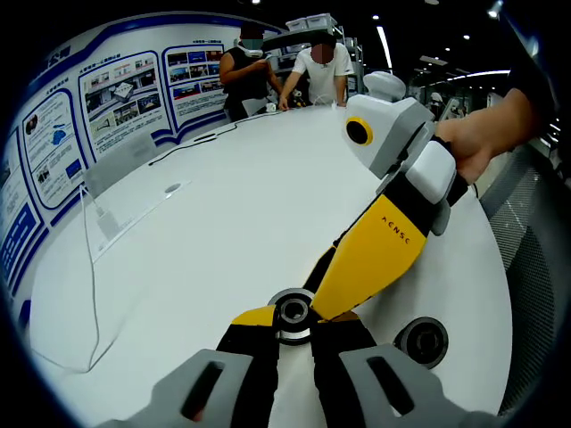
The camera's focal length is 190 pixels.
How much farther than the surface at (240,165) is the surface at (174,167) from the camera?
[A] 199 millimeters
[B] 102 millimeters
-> B
